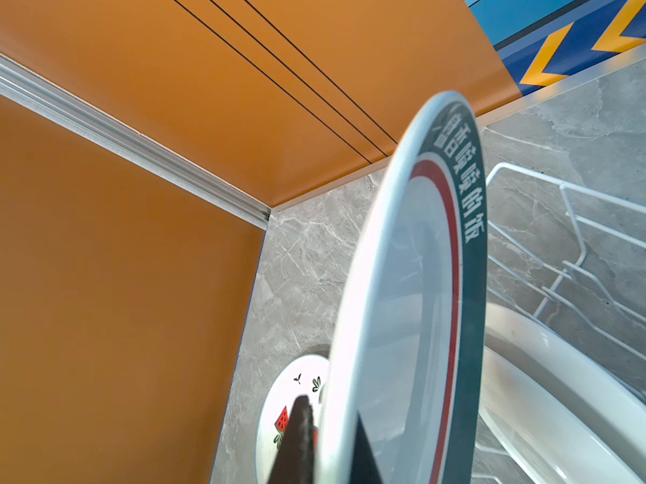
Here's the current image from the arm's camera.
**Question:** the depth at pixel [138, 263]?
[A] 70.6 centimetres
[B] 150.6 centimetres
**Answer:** A

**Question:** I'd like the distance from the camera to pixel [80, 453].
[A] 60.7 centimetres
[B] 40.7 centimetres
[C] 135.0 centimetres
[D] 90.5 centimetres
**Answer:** A

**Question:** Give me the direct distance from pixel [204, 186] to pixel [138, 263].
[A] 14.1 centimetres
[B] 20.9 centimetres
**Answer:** B

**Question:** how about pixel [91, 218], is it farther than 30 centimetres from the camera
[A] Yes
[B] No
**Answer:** A

